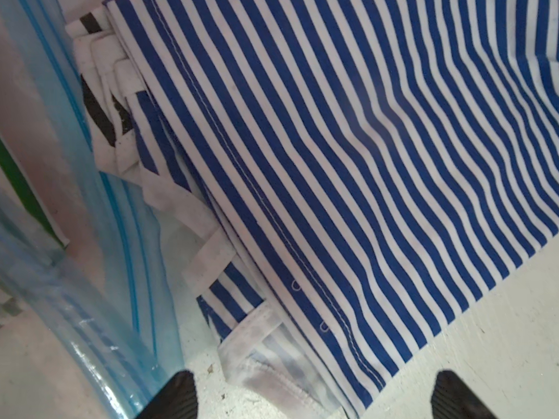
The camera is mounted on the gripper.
- the zip strip near (130, 239) left/right from fingers: left 8cm
- approach-axis distance from fingertips to the zip strip near (130, 239): 7cm
